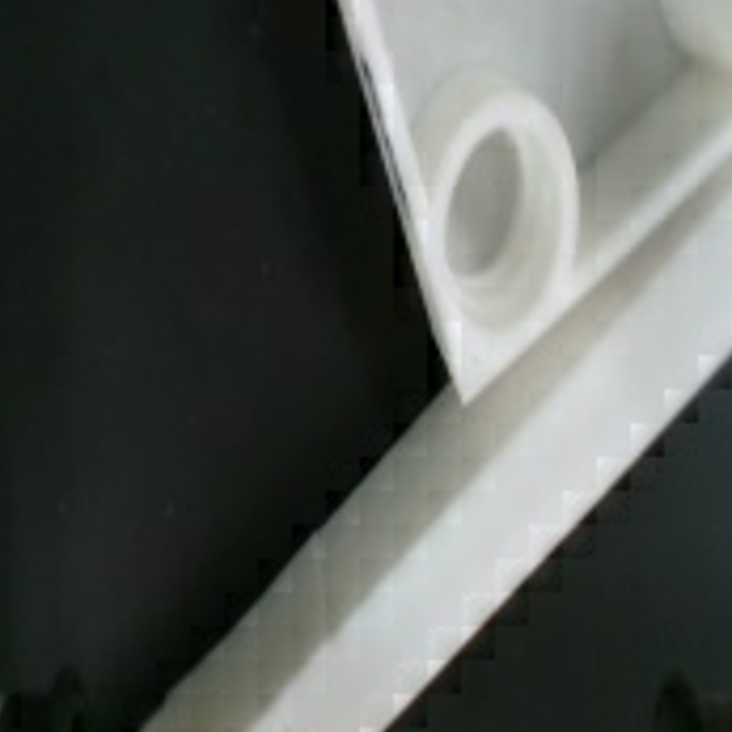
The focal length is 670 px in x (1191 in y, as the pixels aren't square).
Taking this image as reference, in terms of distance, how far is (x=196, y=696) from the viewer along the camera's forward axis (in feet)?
0.59

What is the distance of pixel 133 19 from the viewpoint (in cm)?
15.1

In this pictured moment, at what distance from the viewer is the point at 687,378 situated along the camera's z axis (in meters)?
0.16

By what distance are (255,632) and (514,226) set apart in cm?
8.9

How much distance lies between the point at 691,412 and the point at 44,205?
17.5 cm

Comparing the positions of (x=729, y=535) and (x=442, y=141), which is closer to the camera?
(x=442, y=141)

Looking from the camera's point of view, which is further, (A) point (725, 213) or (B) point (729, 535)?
(B) point (729, 535)

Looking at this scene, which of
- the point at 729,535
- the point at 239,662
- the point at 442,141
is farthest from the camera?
the point at 729,535

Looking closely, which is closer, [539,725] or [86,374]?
[86,374]

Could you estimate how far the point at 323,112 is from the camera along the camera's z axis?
0.16 metres

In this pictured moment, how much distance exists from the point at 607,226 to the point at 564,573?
0.211 feet

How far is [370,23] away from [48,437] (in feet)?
0.33

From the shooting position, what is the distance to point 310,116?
0.529ft

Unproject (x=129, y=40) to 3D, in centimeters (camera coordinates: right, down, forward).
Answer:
(-5.4, -4.2, 15.1)

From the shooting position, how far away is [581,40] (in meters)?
0.17

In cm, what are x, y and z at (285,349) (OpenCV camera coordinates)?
(-2.1, -0.2, 17.2)

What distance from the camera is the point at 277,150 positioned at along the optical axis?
0.16 meters

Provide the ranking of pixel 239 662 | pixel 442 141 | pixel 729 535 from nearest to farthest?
pixel 442 141, pixel 239 662, pixel 729 535

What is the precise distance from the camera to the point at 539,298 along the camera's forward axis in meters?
0.15

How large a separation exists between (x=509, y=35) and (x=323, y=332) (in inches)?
2.40

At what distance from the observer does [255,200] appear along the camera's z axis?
0.16 meters

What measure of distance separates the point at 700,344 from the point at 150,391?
0.437 ft

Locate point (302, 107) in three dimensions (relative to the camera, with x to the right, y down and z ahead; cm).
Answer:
(-1.5, -3.5, 16.1)
